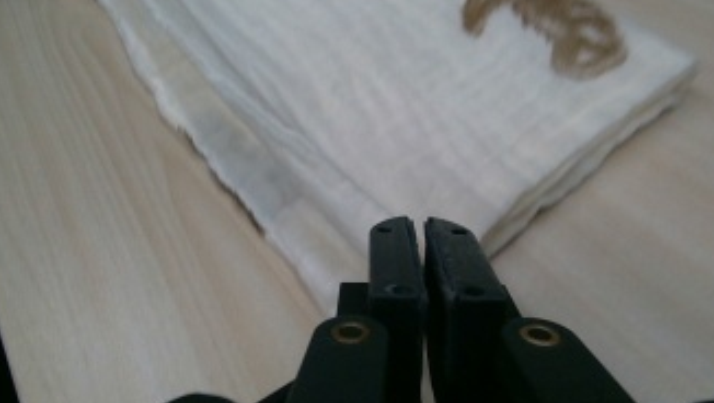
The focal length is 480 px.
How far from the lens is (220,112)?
7.04 inches

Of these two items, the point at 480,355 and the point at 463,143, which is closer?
the point at 480,355

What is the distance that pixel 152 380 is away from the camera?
125 mm

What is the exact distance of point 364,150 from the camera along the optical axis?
159 millimetres

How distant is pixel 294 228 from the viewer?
136 millimetres

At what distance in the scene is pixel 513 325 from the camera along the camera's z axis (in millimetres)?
69

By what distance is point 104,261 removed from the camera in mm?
150

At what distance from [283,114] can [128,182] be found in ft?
0.193

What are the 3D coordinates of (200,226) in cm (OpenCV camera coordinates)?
(-4.9, 0.8, 15.2)

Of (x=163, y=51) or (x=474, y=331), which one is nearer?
(x=474, y=331)

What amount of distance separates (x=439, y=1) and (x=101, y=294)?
161 mm

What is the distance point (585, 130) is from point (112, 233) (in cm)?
15.2

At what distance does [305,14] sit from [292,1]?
0.012m

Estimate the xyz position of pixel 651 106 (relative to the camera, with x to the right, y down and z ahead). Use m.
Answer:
(0.093, -0.030, 0.148)

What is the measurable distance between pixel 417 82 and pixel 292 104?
0.046 metres

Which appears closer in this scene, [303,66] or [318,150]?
[318,150]

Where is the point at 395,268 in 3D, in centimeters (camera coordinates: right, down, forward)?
(0.7, 1.2, 8.3)

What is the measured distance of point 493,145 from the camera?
5.58 inches

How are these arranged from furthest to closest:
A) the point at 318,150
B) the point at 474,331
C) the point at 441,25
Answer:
the point at 441,25, the point at 318,150, the point at 474,331

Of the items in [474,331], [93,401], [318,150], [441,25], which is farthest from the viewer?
[441,25]

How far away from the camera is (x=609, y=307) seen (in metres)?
0.119

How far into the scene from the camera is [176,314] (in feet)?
0.445

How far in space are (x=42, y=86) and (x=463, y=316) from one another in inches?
8.43
